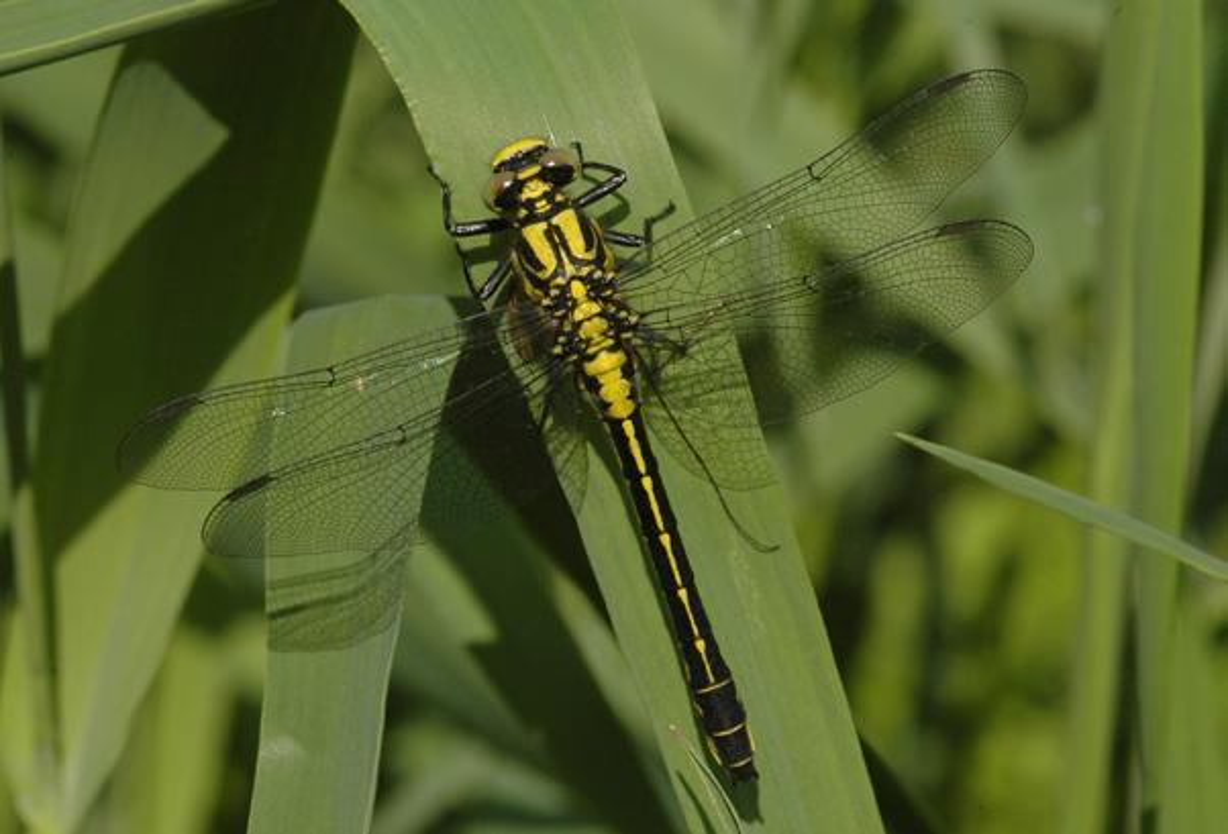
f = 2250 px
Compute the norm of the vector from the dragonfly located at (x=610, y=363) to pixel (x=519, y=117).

1.0 in.

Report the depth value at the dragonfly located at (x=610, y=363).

6.2 in.

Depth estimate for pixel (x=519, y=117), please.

5.5 in.

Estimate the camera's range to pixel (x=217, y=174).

5.7 in.

